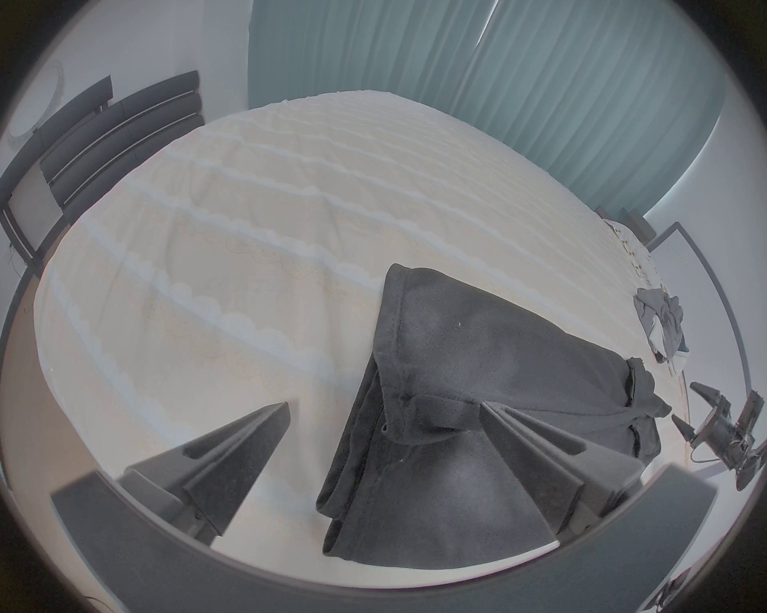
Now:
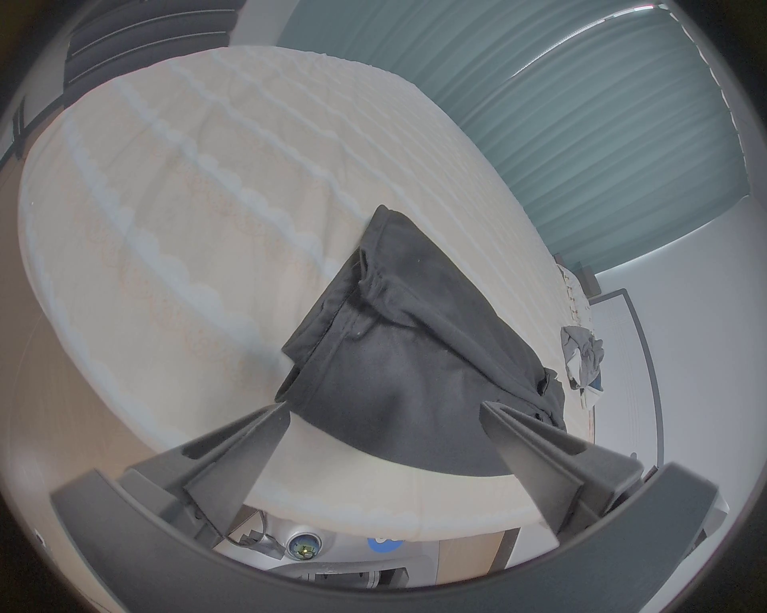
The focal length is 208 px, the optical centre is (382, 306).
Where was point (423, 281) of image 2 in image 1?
[471, 353]
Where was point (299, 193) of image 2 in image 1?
[288, 292]
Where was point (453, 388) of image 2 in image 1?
hidden
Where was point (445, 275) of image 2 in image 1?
[497, 327]
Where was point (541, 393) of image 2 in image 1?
[630, 401]
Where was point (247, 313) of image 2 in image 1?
[269, 474]
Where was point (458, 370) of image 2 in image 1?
hidden
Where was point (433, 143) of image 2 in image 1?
[431, 145]
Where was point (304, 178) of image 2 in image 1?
[290, 268]
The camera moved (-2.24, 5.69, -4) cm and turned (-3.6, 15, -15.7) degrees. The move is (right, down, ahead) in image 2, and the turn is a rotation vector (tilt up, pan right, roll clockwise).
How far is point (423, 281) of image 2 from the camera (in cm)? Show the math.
In image 1: (471, 353)
Lens distortion: small
Corrected for the turn = (471, 353) rotated by (3.6, -15, 15.7) degrees = (399, 350)
Disparity in y = 350 - 281 = 69 px
Pixels from centre = 350 - 306 = 44 px
Depth = (focal length · move down - pixels from centre · move ahead) / disparity = (208 · 5.69 - 44 · (-4)) / 69 = (1183.52 - (-176)) / 69 = 1359.52 / 69 = 19.7 cm
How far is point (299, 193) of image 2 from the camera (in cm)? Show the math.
In image 1: (288, 292)
Lens distortion: too large to triangulate
Estimated depth ≈ 15.7 cm
